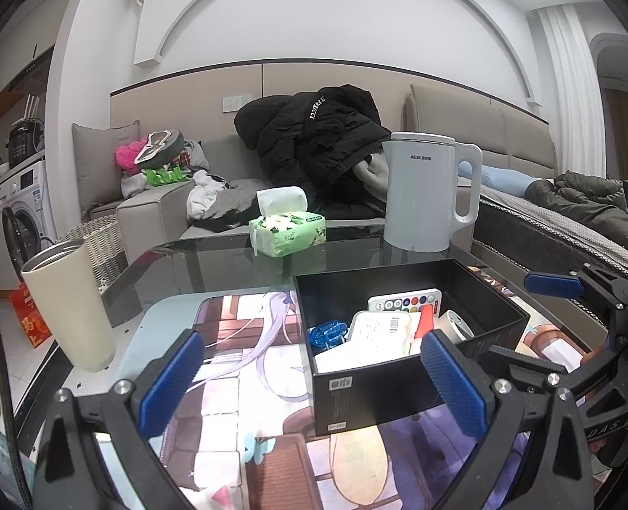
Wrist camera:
A string stretched from the spot at pixel <192, 275> to the spot at pixel <128, 226> would measure 52.6 cm.
Of the spot at pixel <493, 236> and the spot at pixel <128, 226>, the one farther from the camera is the spot at pixel <493, 236>.
The image puts the spot at pixel <119, 171> at a depth of 102.0 cm.
The spot at pixel <262, 223> appears at a camera distance of 45.4 cm.
Of the spot at pixel <125, 173> and the spot at pixel <192, 275>, the more remote from the camera is the spot at pixel <125, 173>.
The Euclidean distance from the spot at pixel <446, 83> to the spot at pixel <119, 171> measures 216.3 cm.
